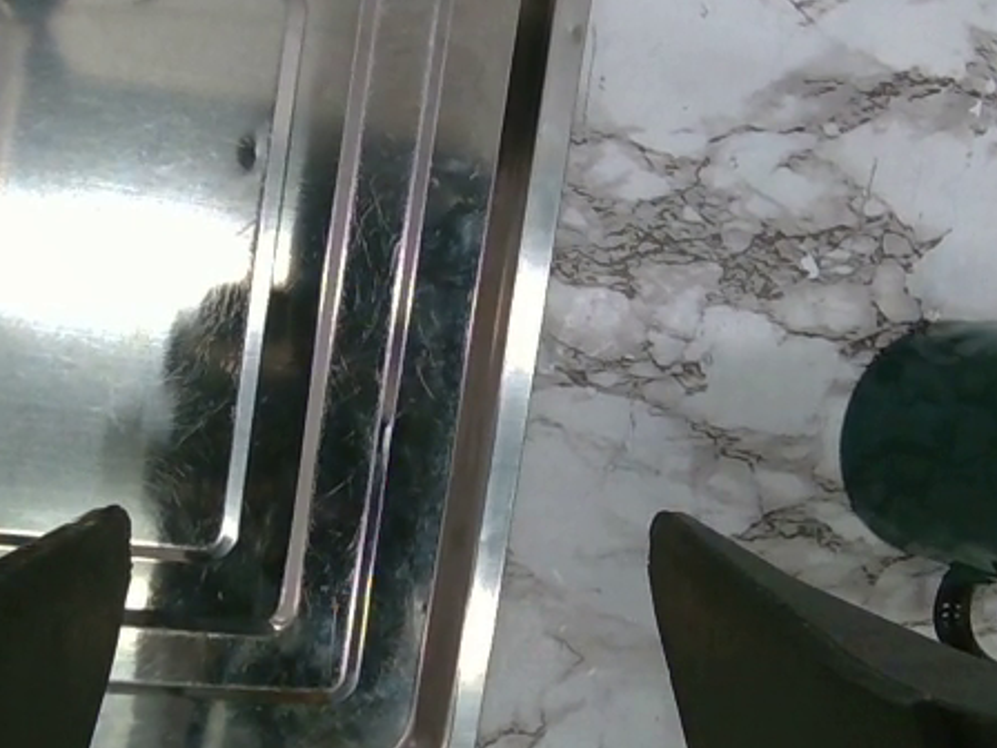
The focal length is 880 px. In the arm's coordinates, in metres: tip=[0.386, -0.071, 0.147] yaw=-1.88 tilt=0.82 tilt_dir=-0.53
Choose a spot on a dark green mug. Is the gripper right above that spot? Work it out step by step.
Dark green mug: at (986, 432)
Going straight down, the gripper lands at: (315, 450)
Error right in the picture ≈ 0.195 m
Error up in the picture ≈ 0.005 m
Picture right, in the arm's axes = (cos(yaw), sin(yaw)) = (cos(-1.88), sin(-1.88)) = (-0.304, -0.953)
Picture up, in the arm's axes = (-sin(yaw), cos(yaw)) = (0.953, -0.304)
Move = error right × picture right + error up × picture up = 0.195 × (-0.304, -0.953) + 0.005 × (0.953, -0.304) = (-0.055, -0.187) m
New position = tip + move = (0.386, -0.071) + (-0.055, -0.187) = (0.331, -0.258) m
Distance to move = √((-0.055)² + (-0.187)²) = 0.195 m
Lined up (within 0.02 m)? 0.195 ≥ 0.02, so no
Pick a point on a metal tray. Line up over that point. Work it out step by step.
Metal tray: at (170, 174)
Going straight down, the gripper lands at: (315, 450)
Error right in the picture ≈ -0.042 m
Error up in the picture ≈ 0.083 m
Picture right, in the arm's axes = (cos(yaw), sin(yaw)) = (cos(-1.88), sin(-1.88)) = (-0.304, -0.953)
Picture up, in the arm's axes = (-sin(yaw), cos(yaw)) = (0.953, -0.304)
Move = error right × picture right + error up × picture up = -0.042 × (-0.304, -0.953) + 0.083 × (0.953, -0.304) = (0.092, 0.015) m
New position = tip + move = (0.386, -0.071) + (0.092, 0.015) = (0.478, -0.056) m
Distance to move = √(0.092² + 0.015²) = 0.093 m
Lined up before moving (within 0.02 m)? 0.093 ≥ 0.02, so no
